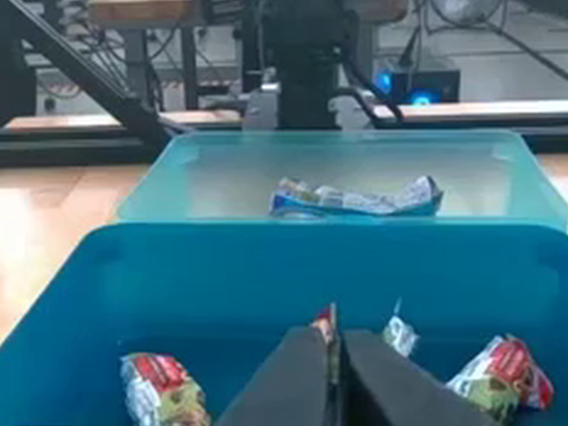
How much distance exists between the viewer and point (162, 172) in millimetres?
544

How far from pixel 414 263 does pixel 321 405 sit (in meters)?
0.356

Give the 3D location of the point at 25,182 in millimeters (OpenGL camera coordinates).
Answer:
(-240, 28, -728)

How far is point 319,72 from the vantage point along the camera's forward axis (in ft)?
2.390

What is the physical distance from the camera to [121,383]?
41.5 cm

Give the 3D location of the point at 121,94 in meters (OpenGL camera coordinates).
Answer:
(-0.152, 0.110, -0.737)

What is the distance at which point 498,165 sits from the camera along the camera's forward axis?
593 mm

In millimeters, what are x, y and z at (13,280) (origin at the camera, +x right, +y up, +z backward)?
(-186, -46, -535)

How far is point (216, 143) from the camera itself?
0.612 m

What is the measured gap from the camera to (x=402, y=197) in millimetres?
583

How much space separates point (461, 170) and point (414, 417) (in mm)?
544

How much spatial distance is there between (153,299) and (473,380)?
18.7 cm

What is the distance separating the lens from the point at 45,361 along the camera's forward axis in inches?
14.10

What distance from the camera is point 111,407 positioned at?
39.7cm

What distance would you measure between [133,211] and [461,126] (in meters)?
0.423

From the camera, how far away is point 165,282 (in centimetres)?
44.7
